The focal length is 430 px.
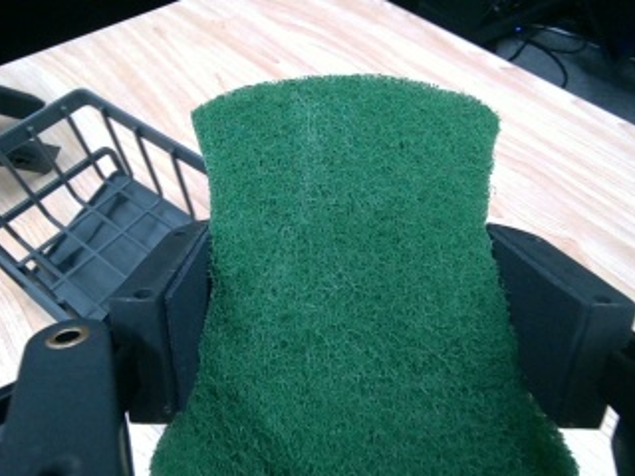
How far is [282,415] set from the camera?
3.02 inches

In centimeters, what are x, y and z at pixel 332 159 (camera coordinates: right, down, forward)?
(0.3, -1.6, 8.7)

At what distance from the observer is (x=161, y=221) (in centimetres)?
26.0

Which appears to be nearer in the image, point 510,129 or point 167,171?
point 167,171

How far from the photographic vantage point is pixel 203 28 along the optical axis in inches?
18.28

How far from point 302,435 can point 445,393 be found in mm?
27

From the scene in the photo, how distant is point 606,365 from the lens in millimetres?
71

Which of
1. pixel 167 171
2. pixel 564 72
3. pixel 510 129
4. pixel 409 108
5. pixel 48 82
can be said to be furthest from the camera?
pixel 564 72

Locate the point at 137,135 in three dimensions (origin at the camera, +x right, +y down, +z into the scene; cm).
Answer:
(-9.4, -5.3, 22.3)

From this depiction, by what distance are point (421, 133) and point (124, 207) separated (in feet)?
0.751

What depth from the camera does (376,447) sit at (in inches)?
2.97

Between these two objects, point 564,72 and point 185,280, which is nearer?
point 185,280

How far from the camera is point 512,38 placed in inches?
62.19

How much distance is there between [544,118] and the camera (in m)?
0.380

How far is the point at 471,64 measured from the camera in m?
0.429

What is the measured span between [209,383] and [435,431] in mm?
42

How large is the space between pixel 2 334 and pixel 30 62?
30.6cm

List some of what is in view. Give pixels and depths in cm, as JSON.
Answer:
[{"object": "basket floor", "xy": [96, 246], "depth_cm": 25.3}]
